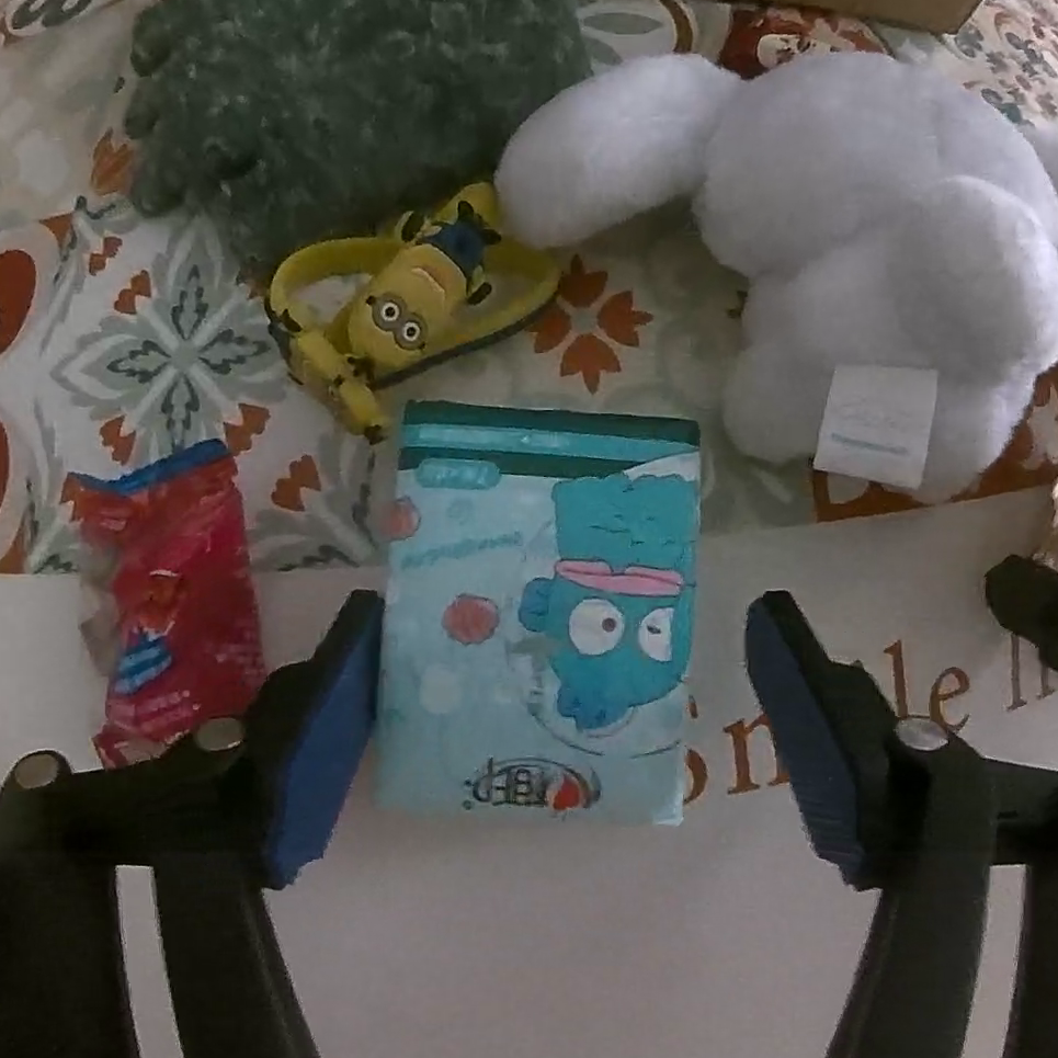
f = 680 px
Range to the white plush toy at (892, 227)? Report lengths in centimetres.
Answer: 9.7
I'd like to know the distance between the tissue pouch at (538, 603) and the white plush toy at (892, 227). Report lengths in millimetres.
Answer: 83
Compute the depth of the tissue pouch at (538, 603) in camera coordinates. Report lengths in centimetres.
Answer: 10.2
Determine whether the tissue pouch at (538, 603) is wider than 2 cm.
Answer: Yes
